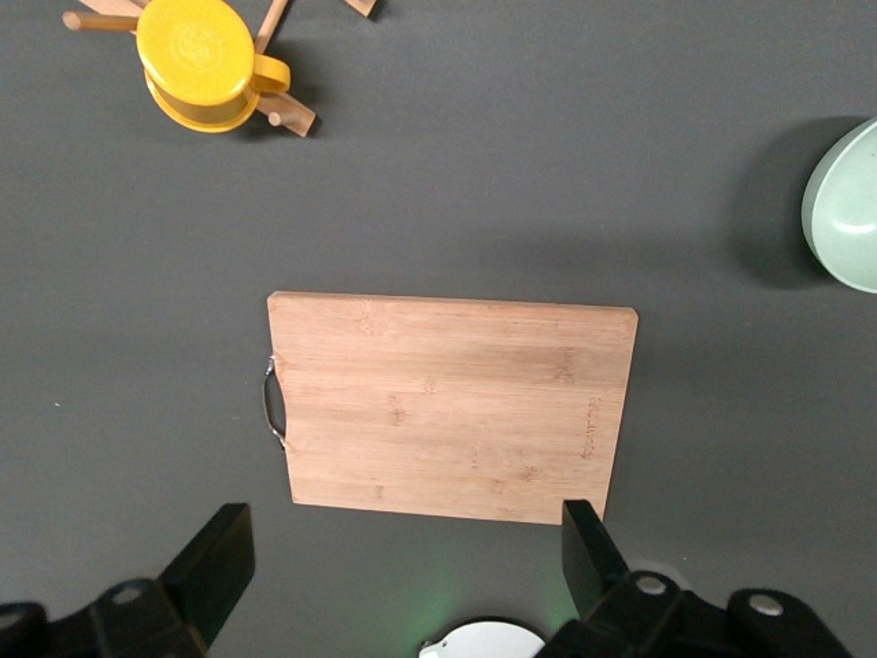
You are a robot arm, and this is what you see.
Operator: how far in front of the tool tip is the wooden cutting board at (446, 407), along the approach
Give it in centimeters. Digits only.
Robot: 34.0
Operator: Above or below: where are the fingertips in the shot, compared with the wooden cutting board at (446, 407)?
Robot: below
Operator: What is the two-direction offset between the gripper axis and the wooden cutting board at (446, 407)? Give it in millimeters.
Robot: right 13, then down 37
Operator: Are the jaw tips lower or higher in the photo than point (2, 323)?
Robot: lower
